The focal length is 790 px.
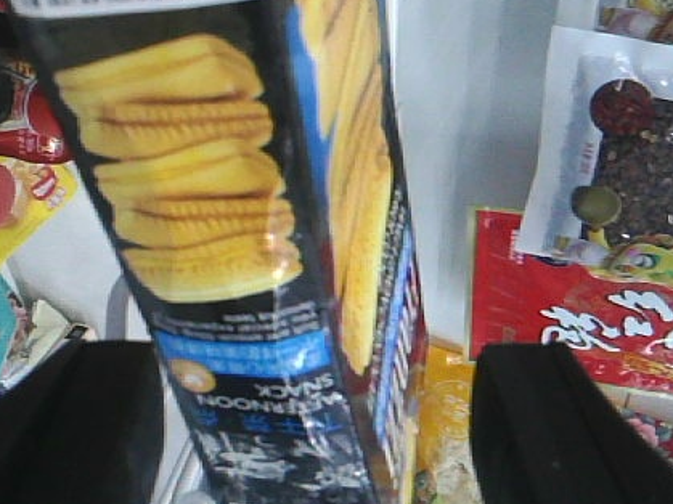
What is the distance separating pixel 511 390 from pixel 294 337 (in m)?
0.05

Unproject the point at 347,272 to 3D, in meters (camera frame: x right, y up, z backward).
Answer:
(0.002, -0.004, -0.148)

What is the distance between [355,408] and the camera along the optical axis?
6.22 inches

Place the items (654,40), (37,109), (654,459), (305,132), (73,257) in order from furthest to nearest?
(73,257) > (37,109) > (654,40) > (305,132) > (654,459)

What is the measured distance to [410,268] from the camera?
0.22 m

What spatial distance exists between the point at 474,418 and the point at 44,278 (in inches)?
27.26

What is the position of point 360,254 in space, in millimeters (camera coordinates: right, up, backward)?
(5, -1, -157)

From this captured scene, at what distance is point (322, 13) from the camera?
0.398 ft

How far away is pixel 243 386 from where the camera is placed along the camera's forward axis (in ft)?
0.49

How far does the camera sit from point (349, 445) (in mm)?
160

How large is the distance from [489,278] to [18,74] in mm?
303

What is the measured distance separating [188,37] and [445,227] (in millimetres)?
461

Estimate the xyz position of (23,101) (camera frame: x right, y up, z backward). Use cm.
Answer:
(-15.8, 7.6, -39.6)

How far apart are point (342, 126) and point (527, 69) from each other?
1.125 ft

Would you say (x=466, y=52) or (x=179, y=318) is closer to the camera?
(x=179, y=318)

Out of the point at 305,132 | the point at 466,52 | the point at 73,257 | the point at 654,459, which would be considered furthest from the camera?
the point at 73,257

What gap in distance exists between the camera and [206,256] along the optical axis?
0.13 meters

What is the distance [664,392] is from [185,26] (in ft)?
1.67

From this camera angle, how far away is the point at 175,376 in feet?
0.49

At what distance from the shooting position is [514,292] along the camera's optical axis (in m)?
0.51

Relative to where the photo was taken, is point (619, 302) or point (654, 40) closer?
point (654, 40)

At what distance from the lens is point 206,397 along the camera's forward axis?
0.15m

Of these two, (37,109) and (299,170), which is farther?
(37,109)
